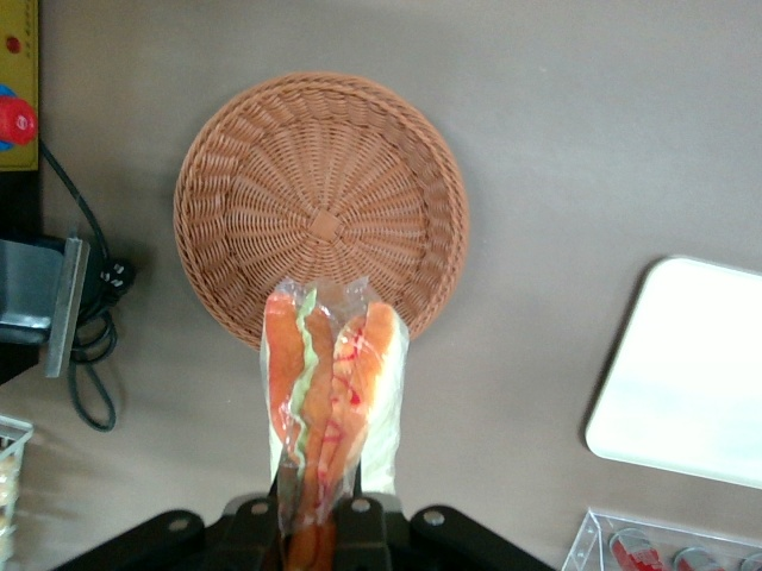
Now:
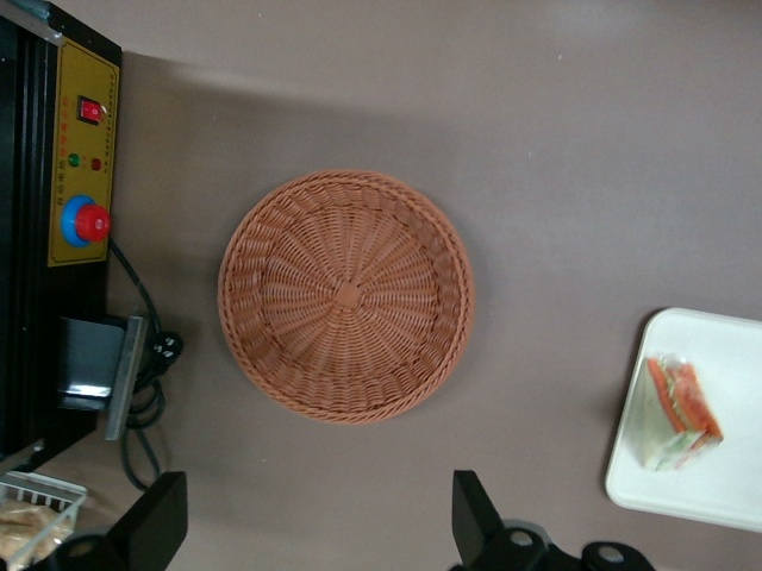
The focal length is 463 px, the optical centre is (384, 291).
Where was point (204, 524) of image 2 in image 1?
[164, 463]
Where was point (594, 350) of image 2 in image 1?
[590, 297]
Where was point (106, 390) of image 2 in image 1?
[45, 321]
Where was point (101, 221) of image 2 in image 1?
[25, 119]
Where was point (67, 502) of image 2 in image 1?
[9, 439]
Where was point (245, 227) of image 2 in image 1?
[205, 138]
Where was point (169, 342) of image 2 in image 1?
[119, 269]
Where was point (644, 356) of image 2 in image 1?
[641, 305]
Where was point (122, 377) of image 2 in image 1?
[62, 307]
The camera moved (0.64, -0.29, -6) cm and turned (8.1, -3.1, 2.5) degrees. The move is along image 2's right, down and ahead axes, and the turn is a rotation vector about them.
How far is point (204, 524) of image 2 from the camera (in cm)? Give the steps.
In image 1: (164, 463)
Lens distortion: small
Corrected for the turn = (164, 463) rotated by (-8.1, 3.1, -2.5) degrees = (190, 546)
Shift in y = 546 - 524 = 22 px
Pixels from centre = 546 - 291 = 255 px
Depth = (focal length * move down - pixels from centre * move ahead) / shift = (463 * (-0.29) - 255 * (-6)) / 22 = (-134.27 - (-1530)) / 22 = 1395.73 / 22 = 63.4 cm
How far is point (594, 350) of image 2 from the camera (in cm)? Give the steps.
In image 1: (590, 297)
Lens distortion: small
Corrected for the turn = (590, 297) rotated by (-8.1, 3.1, -2.5) degrees = (625, 354)
Shift in x = 625 - 594 = 31 px
Pixels from centre = 625 - 384 = 241 px
Depth = (focal length * move right - pixels from centre * move ahead) / shift = (463 * 0.64 - 241 * (-6)) / 31 = (296.32 - (-1446)) / 31 = 1742.32 / 31 = 56.2 cm
